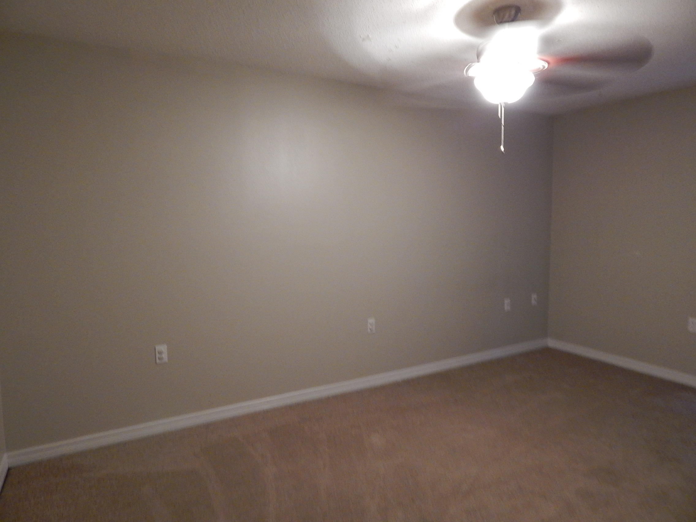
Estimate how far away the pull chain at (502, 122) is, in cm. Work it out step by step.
Edges: (501, 102), (501, 151)
Real size: about 25.3 cm
Apparent size = 151 - 102 = 49 px
Focal length: about 460 px
Depth = focal length * real size / apparent size = 460 * 25.3 / 49 = 237.5 cm
